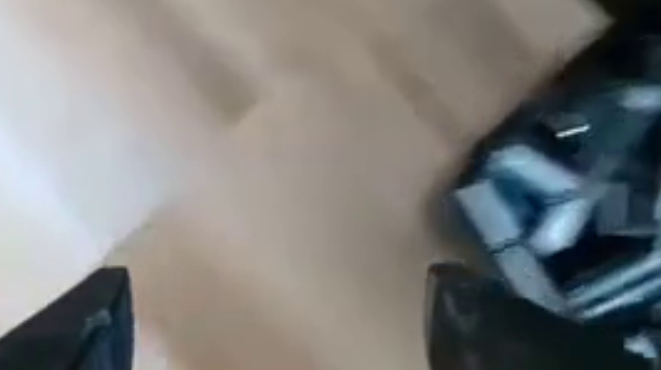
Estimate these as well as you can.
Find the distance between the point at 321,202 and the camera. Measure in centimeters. ~28.3 cm
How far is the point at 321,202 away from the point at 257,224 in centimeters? ~2.4 cm
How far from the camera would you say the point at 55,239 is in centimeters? ~25.9 cm
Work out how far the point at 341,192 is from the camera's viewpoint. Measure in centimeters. ~28.5 cm
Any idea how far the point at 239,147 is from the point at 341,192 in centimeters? ~3.9 cm
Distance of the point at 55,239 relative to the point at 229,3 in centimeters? ~10.5 cm
